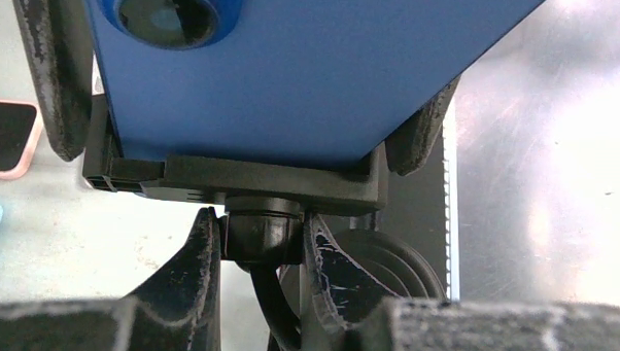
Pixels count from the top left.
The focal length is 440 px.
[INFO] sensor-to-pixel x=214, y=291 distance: 8.0 cm
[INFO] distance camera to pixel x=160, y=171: 11.5 cm
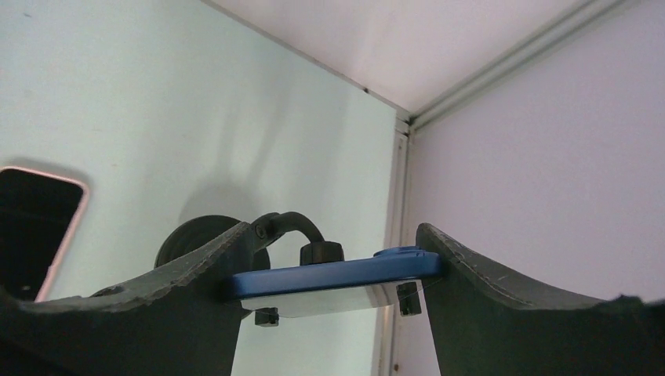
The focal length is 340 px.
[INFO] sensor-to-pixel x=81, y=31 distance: 39.4 cm
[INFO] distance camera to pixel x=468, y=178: 53.2 cm
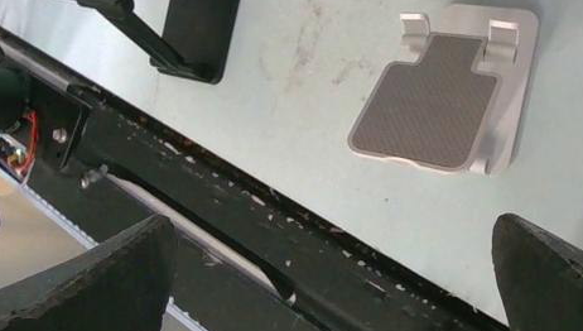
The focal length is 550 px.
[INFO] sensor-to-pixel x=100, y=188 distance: 52.7 cm
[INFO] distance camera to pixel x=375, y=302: 38.7 cm
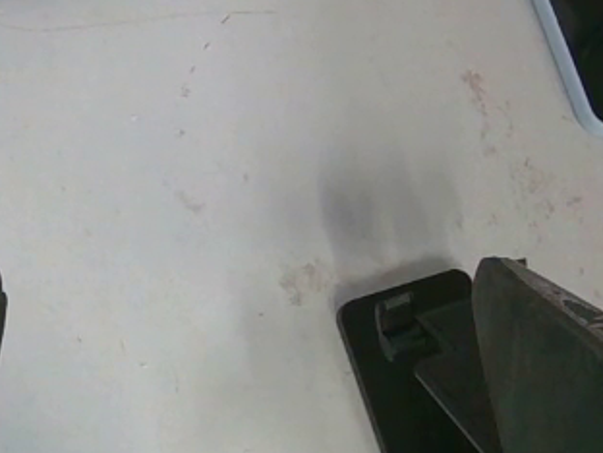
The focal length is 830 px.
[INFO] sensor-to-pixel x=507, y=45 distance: 46.5 cm
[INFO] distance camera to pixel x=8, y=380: 36.4 cm
